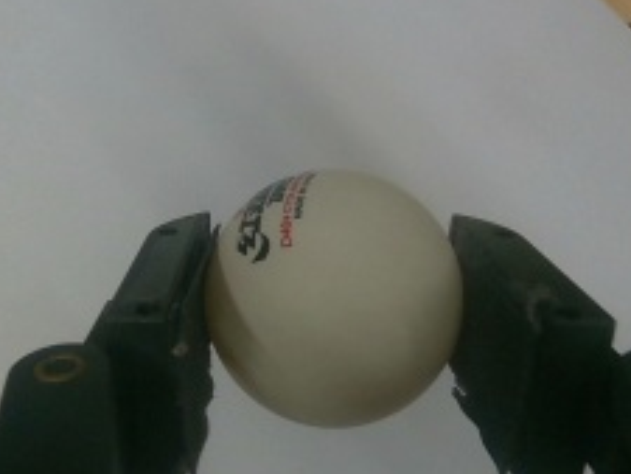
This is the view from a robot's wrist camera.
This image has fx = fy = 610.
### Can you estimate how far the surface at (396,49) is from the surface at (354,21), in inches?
0.9 inches

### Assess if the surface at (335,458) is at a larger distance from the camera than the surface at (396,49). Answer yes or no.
No

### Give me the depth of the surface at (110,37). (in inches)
10.3 inches

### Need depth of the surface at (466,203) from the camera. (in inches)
10.9 inches

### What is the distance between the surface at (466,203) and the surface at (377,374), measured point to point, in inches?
8.5 inches

